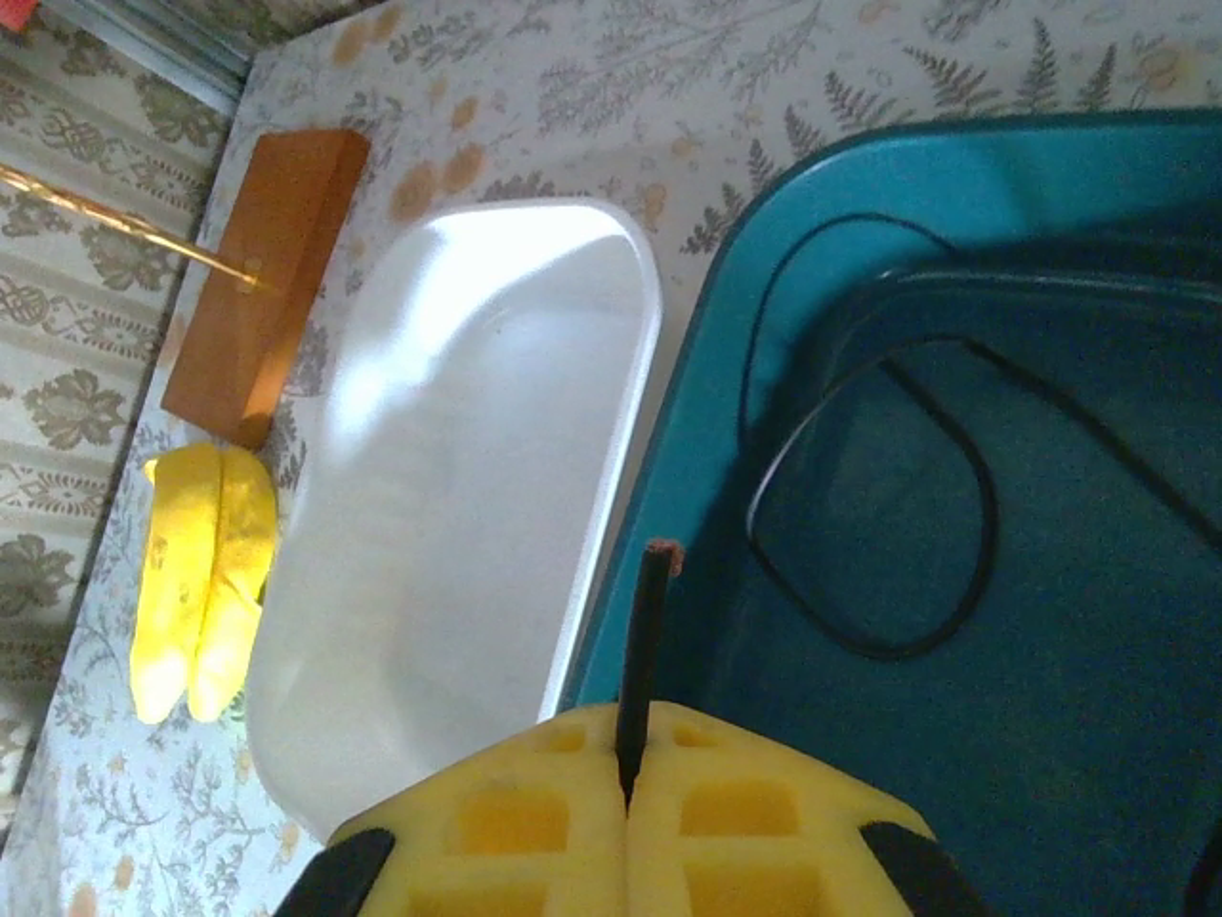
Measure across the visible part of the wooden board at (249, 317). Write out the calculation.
Real span ≈ 20.8 cm
Edges: (209, 430), (318, 130)
Apparent span = √((318 - 209)² + (430 - 130)²) = 319 px
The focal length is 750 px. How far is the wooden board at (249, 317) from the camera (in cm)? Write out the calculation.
Distance from the camera = focal length × real span / apparent span = 750 × 20.8 / 319 = 48.9 cm
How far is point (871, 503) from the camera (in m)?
0.242
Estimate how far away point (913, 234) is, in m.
0.229
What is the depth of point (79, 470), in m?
0.624
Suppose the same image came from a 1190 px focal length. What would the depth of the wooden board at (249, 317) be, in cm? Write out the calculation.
Distance from the camera = focal length × real span / apparent span = 1190 × 20.8 / 319 = 77.6 cm
